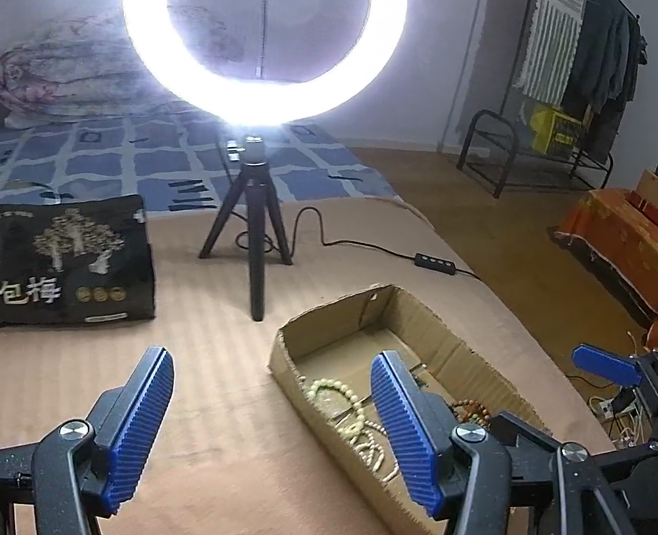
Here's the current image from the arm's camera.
- hey which is further back, point (198, 347) or point (192, 188)
- point (192, 188)
- Estimate how far from the lens point (240, 6) is.
- 49.6 in
- Depth of point (523, 2) from the viewer?
- 70.5 in
- How far away from the viewer does point (317, 234) sit?
- 24.2 in
- Nearer to camera: point (276, 269), or point (536, 191)?
- point (276, 269)
- Determine the distance from point (317, 234) to point (198, 347).
- 11.4 in
